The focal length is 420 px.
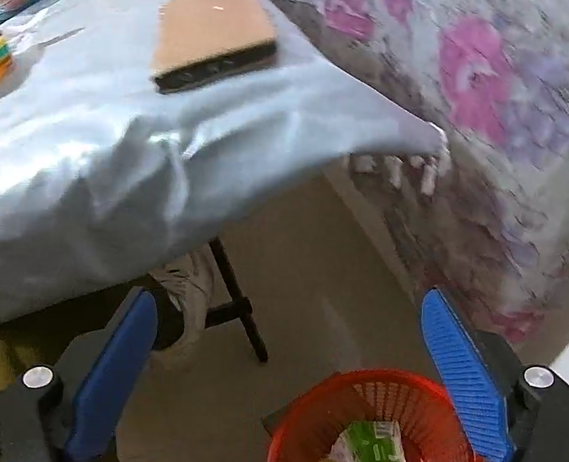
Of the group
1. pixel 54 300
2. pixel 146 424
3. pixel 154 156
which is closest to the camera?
pixel 154 156

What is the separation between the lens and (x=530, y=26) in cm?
20.1

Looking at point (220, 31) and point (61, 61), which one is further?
point (61, 61)

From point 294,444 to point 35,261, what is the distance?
32.9 cm

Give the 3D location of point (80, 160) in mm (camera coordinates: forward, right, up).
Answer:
(236, -126, 41)

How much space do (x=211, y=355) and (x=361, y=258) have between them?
42.5 centimetres

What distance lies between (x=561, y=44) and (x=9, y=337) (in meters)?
0.43

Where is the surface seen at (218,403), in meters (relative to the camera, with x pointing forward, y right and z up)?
(0.841, -0.141, -0.372)

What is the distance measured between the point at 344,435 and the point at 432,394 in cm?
14.4

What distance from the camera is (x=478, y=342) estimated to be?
0.09 meters

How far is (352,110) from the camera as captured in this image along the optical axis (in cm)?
24.6

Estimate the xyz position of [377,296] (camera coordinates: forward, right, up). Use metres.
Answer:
(0.945, 0.212, -0.153)

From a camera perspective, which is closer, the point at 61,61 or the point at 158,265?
the point at 158,265

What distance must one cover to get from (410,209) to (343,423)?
0.977ft

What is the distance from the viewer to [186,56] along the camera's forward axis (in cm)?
24.4

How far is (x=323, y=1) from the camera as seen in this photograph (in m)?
0.53

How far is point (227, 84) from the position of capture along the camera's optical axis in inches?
9.61

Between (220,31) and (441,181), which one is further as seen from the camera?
(441,181)

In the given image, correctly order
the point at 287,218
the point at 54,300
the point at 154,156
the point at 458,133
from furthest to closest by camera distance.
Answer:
the point at 287,218 > the point at 458,133 > the point at 54,300 > the point at 154,156

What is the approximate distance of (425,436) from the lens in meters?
0.46

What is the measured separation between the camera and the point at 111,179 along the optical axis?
239 mm

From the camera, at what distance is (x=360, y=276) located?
98.5cm

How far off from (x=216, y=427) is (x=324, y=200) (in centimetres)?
65.8
